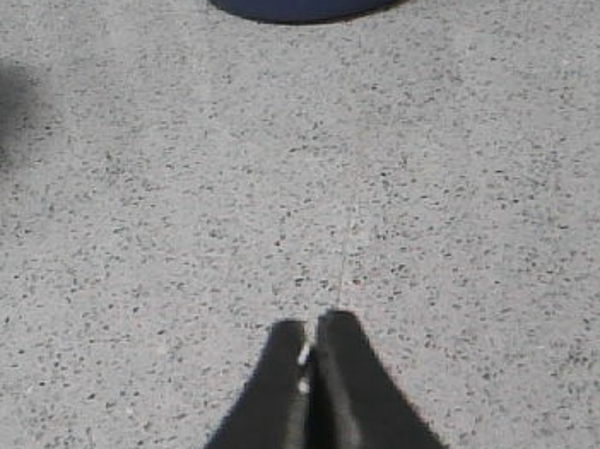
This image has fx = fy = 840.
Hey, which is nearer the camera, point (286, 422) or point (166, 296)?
Point (286, 422).
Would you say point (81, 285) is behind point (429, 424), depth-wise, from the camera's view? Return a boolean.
True
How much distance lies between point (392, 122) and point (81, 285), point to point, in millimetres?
About 155 millimetres.
